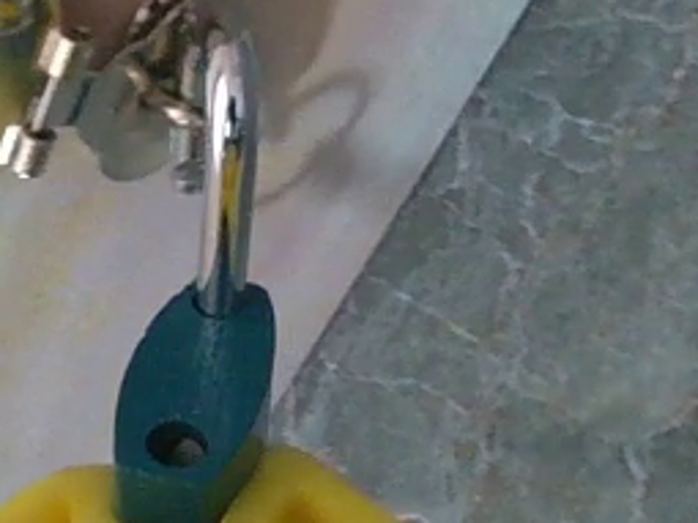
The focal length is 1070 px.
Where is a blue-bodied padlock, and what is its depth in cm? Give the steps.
Pixel: (195, 390)
Edges: (151, 322), (273, 352)
Size in pixels = sqrt((273 - 151)^2 + (352 - 322)^2) = 126 px
Actual size: about 1.0 cm
Distance = focal length * actual size / size in pixels = 1070 * 1.0 / 126 = 8.5 cm
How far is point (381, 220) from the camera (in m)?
0.154
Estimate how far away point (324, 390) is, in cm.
16.6
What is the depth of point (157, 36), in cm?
9.7
